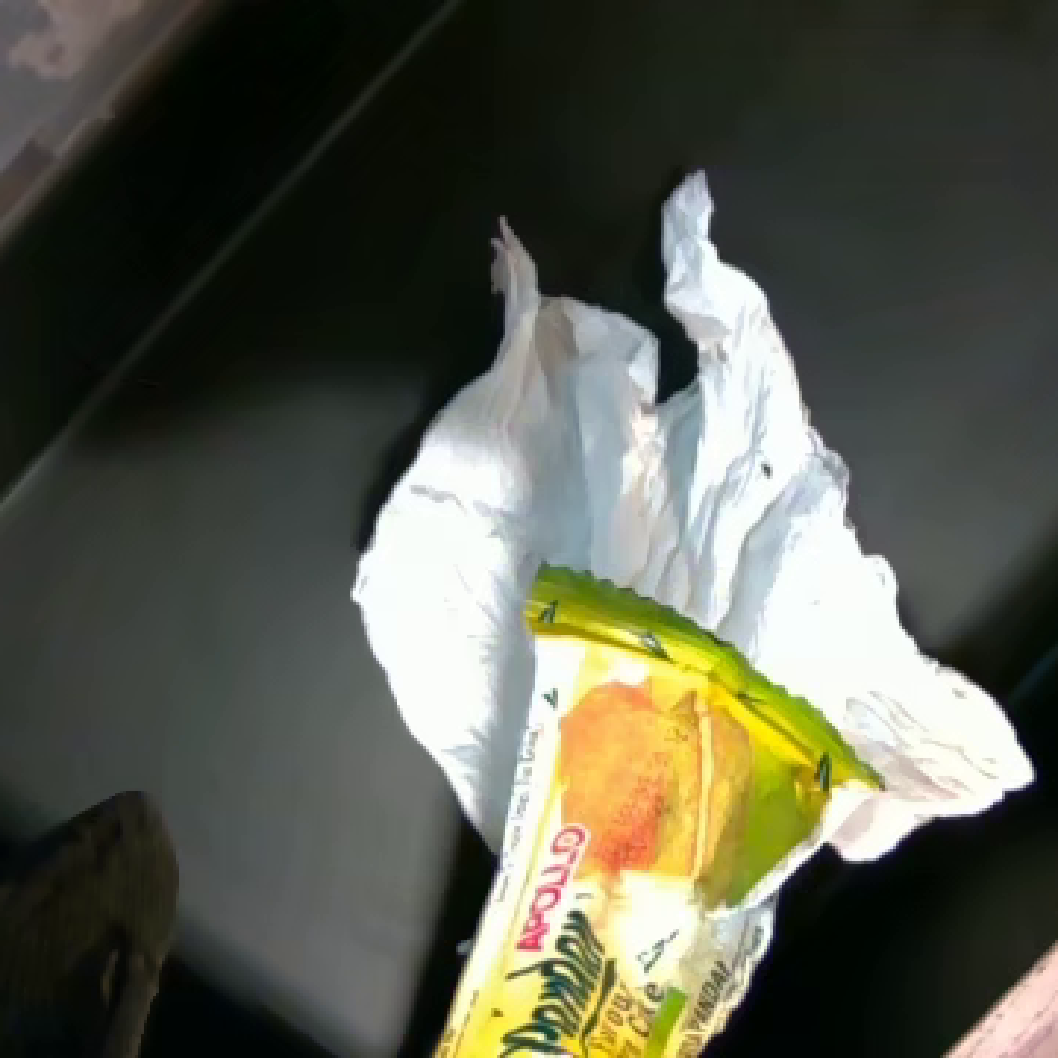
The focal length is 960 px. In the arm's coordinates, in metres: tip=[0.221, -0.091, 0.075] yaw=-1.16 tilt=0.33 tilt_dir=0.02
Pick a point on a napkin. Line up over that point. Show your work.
Napkin: at (662, 504)
Spot straight below the gripper: (588, 743)
Error right in the picture ≈ 0.014 m
Error up in the picture ≈ 0.031 m
Picture right, in the arm's axes = (cos(yaw), sin(yaw)) = (cos(-1.16), sin(-1.16)) = (0.399, -0.917)
Picture up, in the arm's axes = (-sin(yaw), cos(yaw)) = (0.917, 0.399)
Move = error right × picture right + error up × picture up = 0.014 × (0.399, -0.917) + 0.031 × (0.917, 0.399) = (0.034, 0.000) m
Goal = tip + move = (0.221, -0.091) + (0.034, 0.000) = (0.255, -0.091) m
Length of the move = √(0.034² + 0.000²) = 0.034 m
Lined up to begin with (within 0.02 m)? 0.034 ≥ 0.02, so no
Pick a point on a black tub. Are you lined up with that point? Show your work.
Black tub: at (133, 589)
Spot straight below the gripper: (588, 743)
Error right in the picture ≈ -0.077 m
Error up in the picture ≈ 0.014 m
Picture right, in the arm's axes = (cos(yaw), sin(yaw)) = (cos(-1.16), sin(-1.16)) = (0.399, -0.917)
Picture up, in the arm's axes = (-sin(yaw), cos(yaw)) = (0.917, 0.399)
Move = error right × picture right + error up × picture up = -0.077 × (0.399, -0.917) + 0.014 × (0.917, 0.399) = (-0.018, 0.076) m
Goal = tip + move = (0.221, -0.091) + (-0.018, 0.076) = (0.203, -0.015) m
Length of the move = √((-0.018)² + 0.076²) = 0.078 m
Lined up (within 0.02 m)? 0.078 ≥ 0.02, so no
